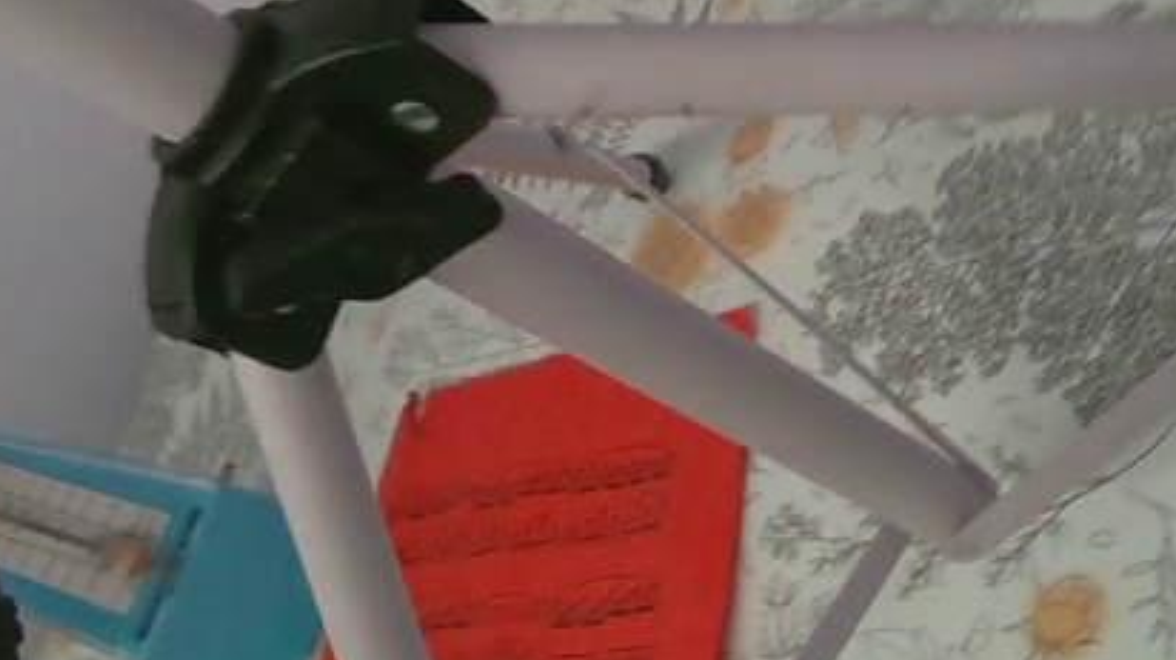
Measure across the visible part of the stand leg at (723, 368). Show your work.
Real size: about 1.8 cm
Edges: (694, 419), (742, 335)
Apparent size = sqrt((742 - 694)^2 + (419 - 335)^2) = 97 px
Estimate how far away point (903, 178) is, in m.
0.41
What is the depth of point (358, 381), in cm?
60.8
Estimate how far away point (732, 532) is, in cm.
38.8
